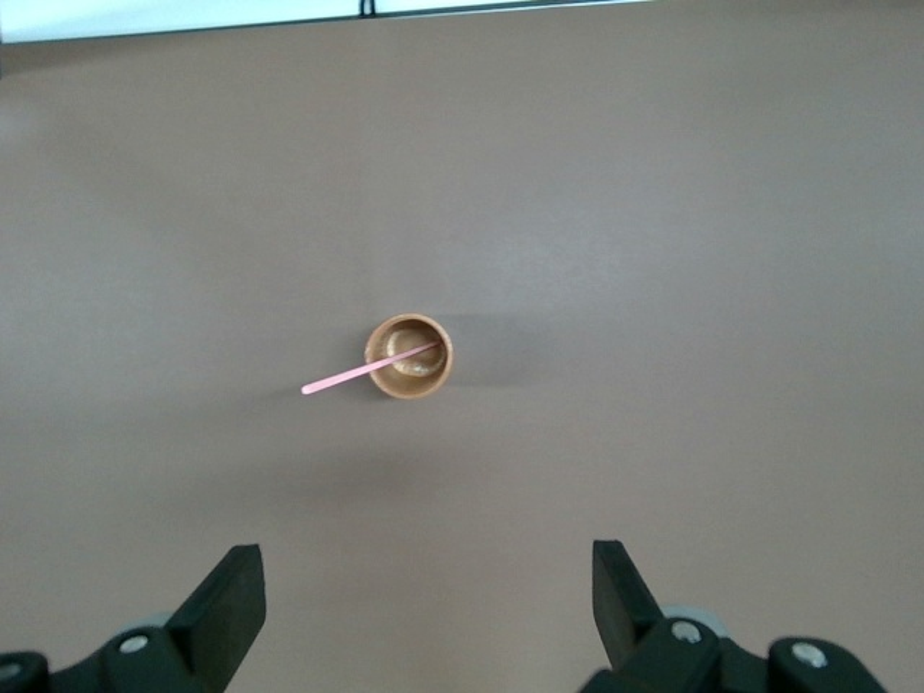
distance camera to the orange-brown cup at (x=412, y=378):
60.3 cm.
lateral correction for the orange-brown cup at (x=412, y=378):
Left.
